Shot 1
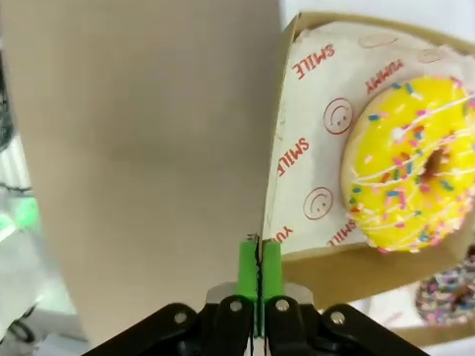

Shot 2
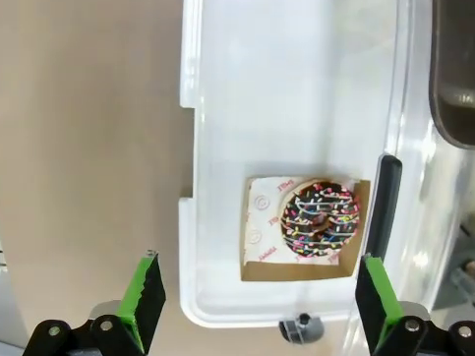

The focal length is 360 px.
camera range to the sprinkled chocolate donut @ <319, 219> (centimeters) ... 38.2
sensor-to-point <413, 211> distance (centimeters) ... 42.6
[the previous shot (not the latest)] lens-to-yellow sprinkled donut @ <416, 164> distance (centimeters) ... 14.2
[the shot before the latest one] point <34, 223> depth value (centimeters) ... 50.9
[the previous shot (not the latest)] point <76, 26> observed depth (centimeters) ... 25.2
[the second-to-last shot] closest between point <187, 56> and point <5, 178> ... point <187, 56>
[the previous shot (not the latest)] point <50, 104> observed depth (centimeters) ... 28.1
